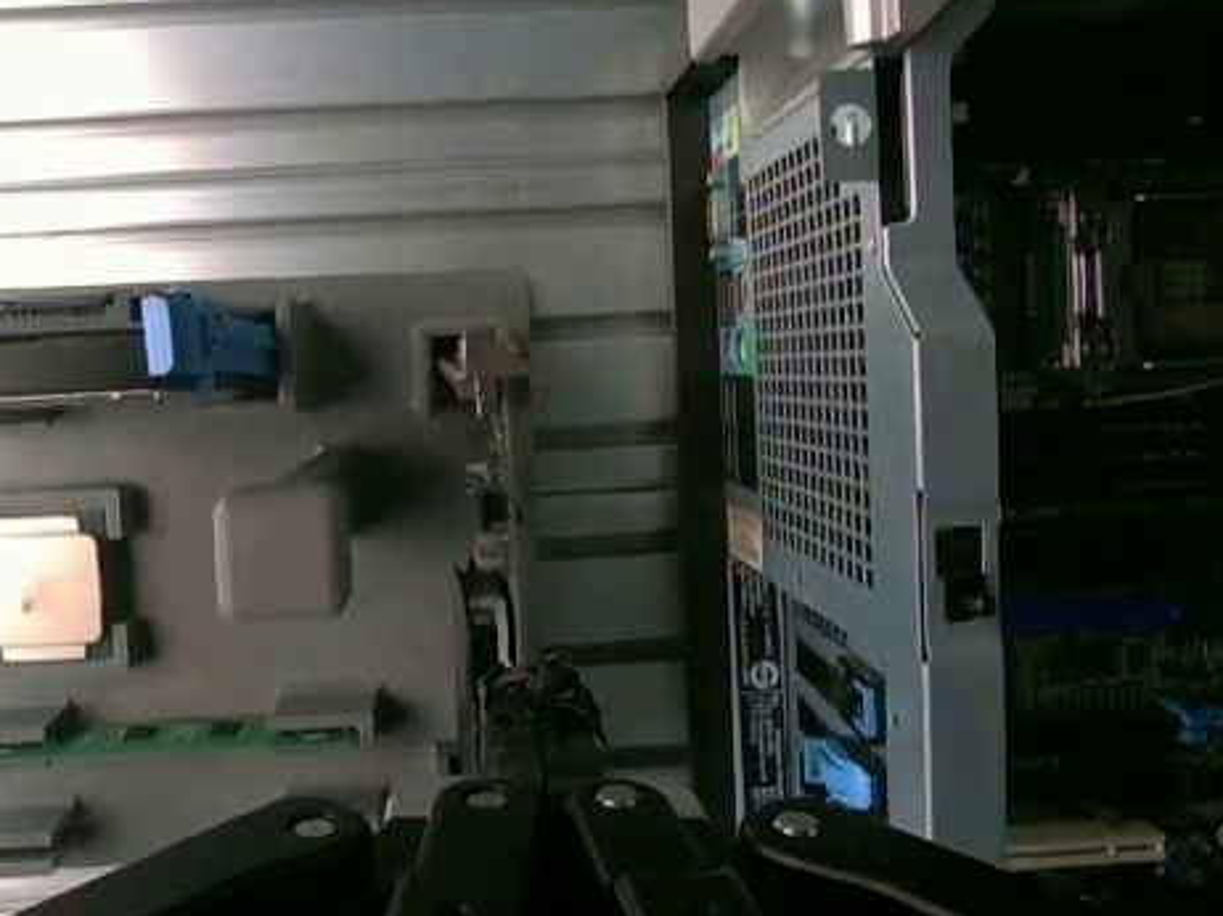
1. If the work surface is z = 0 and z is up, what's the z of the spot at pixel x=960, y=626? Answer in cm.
16.8 centimetres.
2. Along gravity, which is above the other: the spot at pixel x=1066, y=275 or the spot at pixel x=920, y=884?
The spot at pixel x=920, y=884.
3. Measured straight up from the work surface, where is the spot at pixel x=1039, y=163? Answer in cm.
1.8 centimetres.
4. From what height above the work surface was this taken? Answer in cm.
37.7 centimetres.
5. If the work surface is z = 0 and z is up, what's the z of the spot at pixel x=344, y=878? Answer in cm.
28.1 centimetres.
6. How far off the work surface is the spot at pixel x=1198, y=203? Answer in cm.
1.9 centimetres.
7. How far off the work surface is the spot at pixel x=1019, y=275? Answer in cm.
1.9 centimetres.
